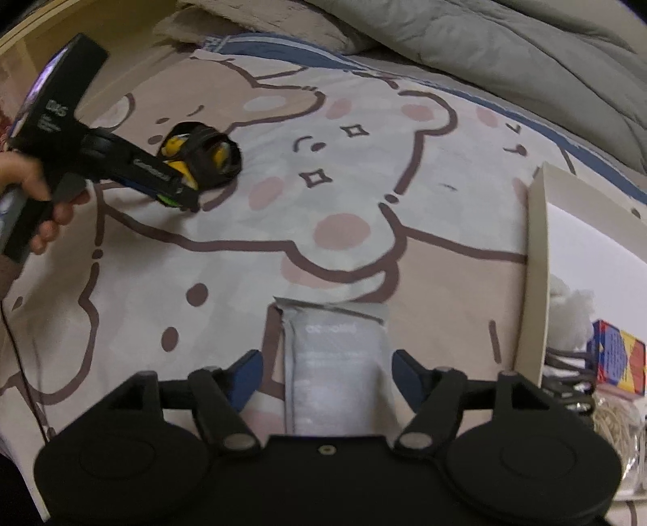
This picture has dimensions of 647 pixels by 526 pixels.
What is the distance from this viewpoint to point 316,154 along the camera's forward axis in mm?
322

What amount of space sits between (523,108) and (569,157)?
0.641 feet

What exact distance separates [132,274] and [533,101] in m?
0.694

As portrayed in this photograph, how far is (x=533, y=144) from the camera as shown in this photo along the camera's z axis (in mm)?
318

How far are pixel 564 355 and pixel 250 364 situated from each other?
0.206 meters

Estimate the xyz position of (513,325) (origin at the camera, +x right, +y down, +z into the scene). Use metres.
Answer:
(0.155, 0.037, 0.219)

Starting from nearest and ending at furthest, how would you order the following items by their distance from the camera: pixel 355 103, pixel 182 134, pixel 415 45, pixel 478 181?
pixel 182 134
pixel 478 181
pixel 355 103
pixel 415 45

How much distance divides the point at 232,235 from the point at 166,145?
138mm

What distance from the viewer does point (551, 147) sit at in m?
0.318

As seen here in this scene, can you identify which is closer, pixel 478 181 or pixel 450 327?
pixel 450 327

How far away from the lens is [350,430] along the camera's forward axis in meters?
0.177

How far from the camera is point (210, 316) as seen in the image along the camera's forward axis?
0.734ft

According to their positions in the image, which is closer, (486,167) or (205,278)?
(205,278)

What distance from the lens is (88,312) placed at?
21.9cm

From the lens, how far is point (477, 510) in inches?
1.38

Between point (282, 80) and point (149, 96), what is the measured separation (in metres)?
0.235

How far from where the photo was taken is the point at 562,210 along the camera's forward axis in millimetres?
281

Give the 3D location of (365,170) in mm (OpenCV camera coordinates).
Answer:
(38, -117, 305)

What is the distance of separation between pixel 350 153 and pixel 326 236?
124mm

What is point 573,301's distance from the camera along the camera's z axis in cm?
17.6

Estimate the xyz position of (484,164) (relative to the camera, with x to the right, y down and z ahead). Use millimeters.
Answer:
(185, -140, 307)

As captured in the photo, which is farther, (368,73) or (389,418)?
(368,73)

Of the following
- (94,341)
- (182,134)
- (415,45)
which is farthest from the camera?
(415,45)
